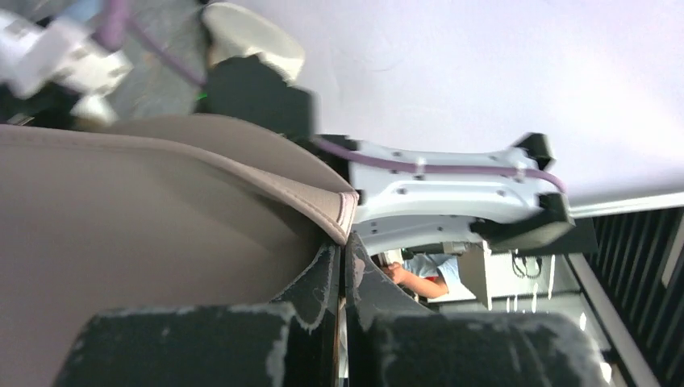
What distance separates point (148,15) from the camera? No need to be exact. 16 inches.
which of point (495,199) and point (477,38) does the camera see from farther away Point (477,38).
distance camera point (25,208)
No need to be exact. 5 inches.
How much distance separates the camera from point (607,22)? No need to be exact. 23 inches.
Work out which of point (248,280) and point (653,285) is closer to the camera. Point (248,280).
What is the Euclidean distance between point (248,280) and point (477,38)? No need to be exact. 25 inches.
